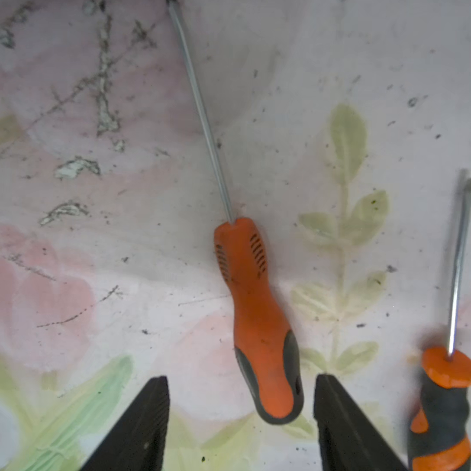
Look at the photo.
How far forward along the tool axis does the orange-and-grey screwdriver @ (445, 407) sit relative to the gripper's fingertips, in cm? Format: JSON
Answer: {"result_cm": 1.8}
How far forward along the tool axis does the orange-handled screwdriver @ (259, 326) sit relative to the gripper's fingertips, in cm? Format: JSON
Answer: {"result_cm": 2.1}
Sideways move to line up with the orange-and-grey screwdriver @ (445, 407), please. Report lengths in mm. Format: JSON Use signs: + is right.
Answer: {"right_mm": 89}
